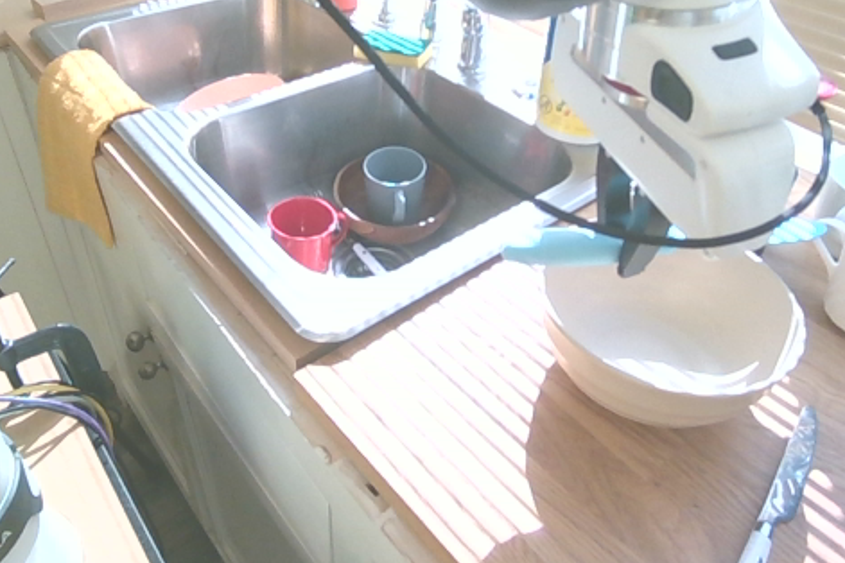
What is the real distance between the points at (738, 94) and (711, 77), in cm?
1.4
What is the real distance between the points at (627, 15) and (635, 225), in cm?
15.3
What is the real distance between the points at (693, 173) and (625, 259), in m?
0.127
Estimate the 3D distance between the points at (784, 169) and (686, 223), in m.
0.056
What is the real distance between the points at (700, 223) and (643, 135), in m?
0.065
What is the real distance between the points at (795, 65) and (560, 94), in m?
0.178
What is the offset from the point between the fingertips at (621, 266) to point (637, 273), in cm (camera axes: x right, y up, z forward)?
0.6, -0.3, -1.6
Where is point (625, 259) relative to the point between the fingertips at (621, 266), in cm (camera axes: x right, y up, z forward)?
-1.0, 0.8, -3.3
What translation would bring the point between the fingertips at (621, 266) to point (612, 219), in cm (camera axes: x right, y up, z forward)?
-1.4, 3.5, -2.1
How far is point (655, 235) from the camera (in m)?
0.468
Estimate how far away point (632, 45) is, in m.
0.361
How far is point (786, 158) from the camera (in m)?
0.347
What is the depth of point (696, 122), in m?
0.333
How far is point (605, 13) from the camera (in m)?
0.370
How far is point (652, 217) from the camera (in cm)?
45.0
